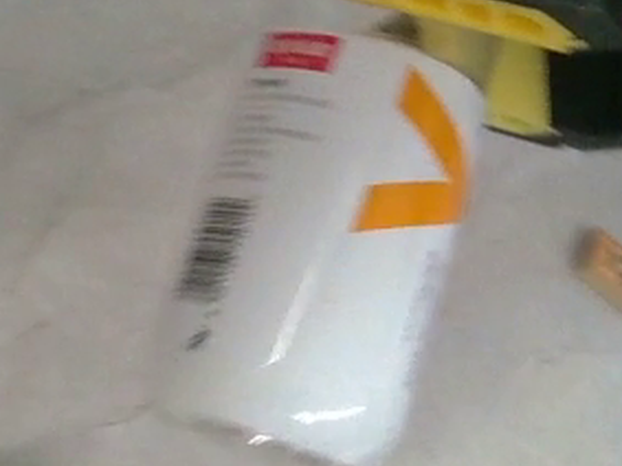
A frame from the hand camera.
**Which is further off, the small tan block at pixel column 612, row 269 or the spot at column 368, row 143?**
The small tan block at pixel column 612, row 269

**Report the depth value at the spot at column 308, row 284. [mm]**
About 197 mm

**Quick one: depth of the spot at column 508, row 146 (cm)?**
About 52.8 cm

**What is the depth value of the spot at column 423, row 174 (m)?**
About 0.209 m

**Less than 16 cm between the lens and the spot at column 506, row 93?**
Nope

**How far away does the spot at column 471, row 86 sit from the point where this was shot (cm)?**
About 22.4 cm

